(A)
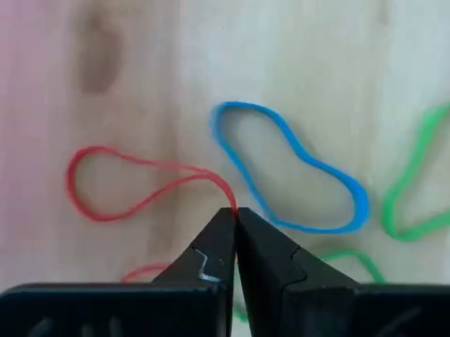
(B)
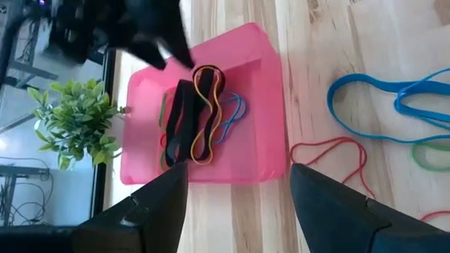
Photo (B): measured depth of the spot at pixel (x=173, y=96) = 0.456 metres
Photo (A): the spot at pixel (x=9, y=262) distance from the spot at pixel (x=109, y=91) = 0.079 metres
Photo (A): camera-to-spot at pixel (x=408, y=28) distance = 0.129 metres
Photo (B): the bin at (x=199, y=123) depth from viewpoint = 0.403 metres
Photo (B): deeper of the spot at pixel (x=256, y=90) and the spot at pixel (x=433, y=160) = the spot at pixel (x=256, y=90)
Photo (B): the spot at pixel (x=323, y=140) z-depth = 0.294 metres
